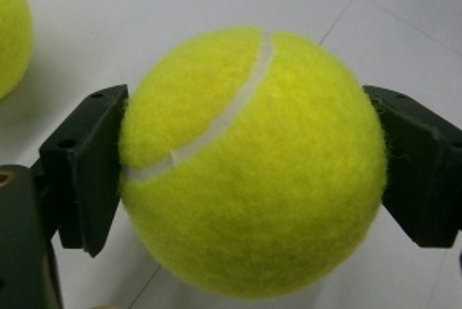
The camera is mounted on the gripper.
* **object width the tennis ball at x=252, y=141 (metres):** 0.065
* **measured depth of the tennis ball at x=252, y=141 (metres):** 0.071
